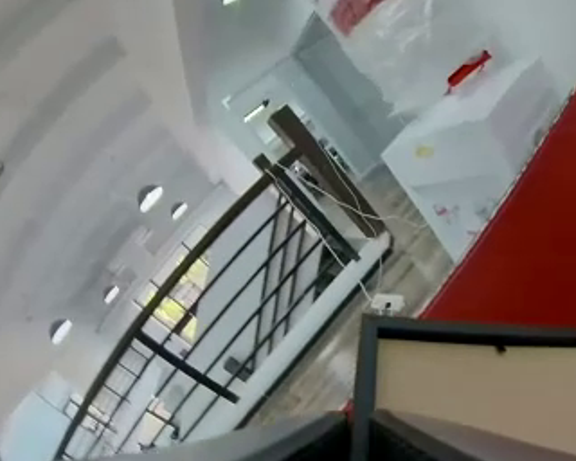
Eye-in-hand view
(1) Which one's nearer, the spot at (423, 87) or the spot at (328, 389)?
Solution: spot at (423, 87)
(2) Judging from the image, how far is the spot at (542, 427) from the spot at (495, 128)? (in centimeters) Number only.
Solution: 39.7
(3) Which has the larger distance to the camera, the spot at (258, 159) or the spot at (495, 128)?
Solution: spot at (258, 159)
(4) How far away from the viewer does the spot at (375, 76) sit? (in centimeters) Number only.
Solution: 47.9
